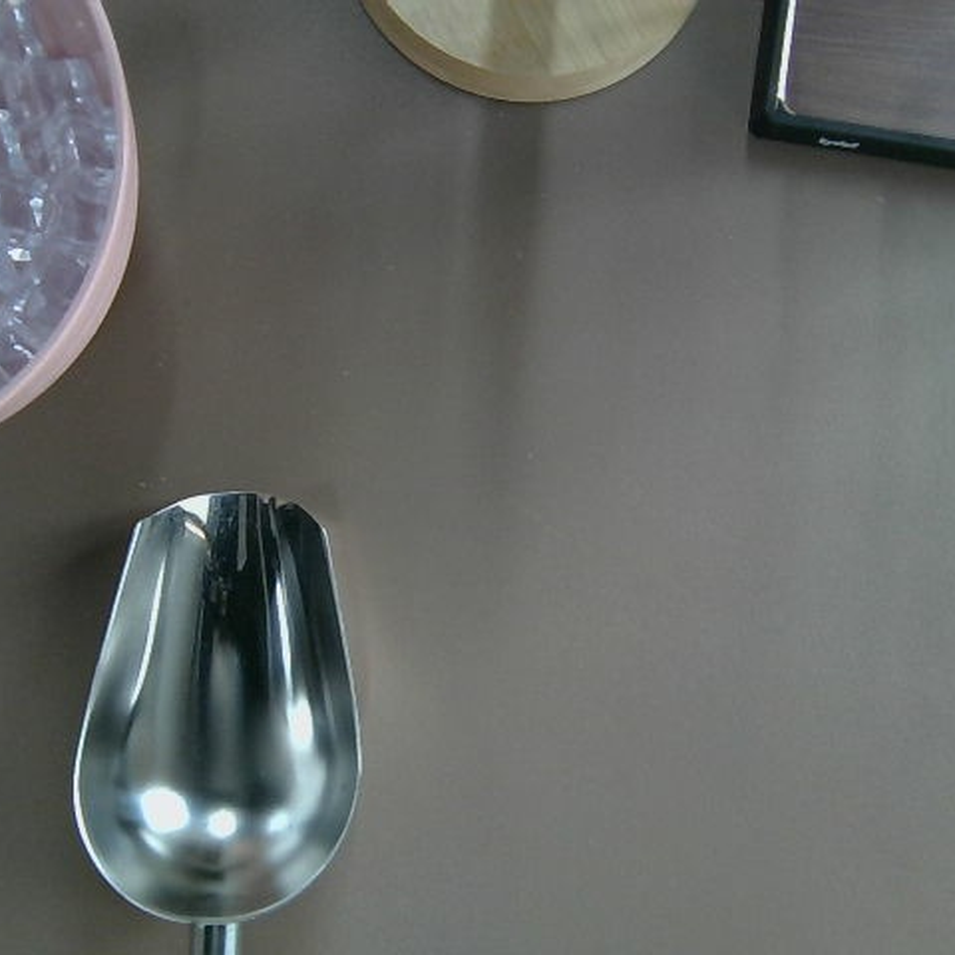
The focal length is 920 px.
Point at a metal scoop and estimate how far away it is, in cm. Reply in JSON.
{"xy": [217, 766], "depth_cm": 32.4}
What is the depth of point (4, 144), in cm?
30.5
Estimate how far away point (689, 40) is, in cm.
36.6
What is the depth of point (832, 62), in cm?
36.1
